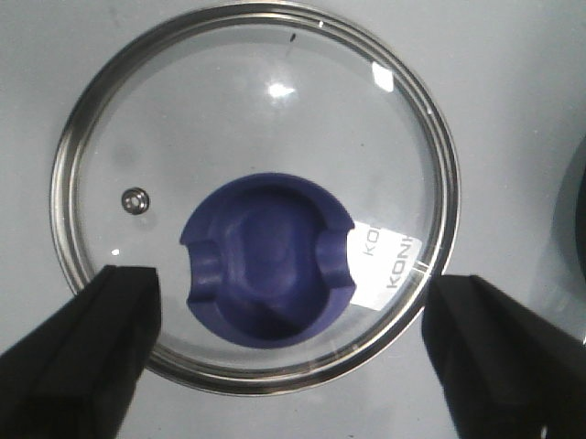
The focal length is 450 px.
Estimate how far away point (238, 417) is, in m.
0.22
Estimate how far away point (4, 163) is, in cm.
17.9
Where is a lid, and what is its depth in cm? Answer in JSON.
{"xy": [255, 153], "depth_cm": 19.0}
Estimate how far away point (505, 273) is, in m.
0.22
